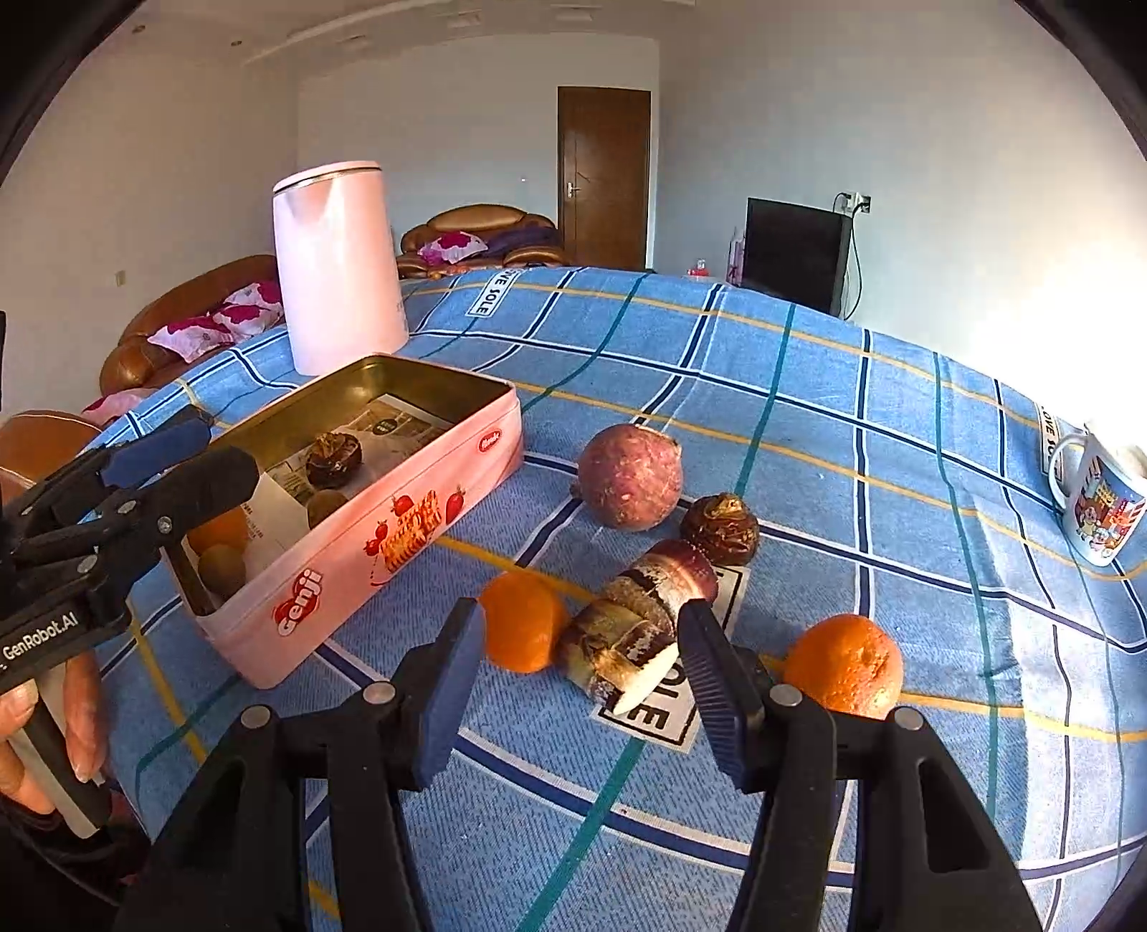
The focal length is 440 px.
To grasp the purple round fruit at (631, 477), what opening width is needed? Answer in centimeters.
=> about 5.0 centimeters
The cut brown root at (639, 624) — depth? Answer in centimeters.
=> about 13.6 centimeters
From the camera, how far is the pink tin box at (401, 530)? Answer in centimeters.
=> about 18.6 centimeters
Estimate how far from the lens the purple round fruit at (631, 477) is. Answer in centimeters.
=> about 18.7 centimeters
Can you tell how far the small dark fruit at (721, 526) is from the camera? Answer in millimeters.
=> about 187 millimeters
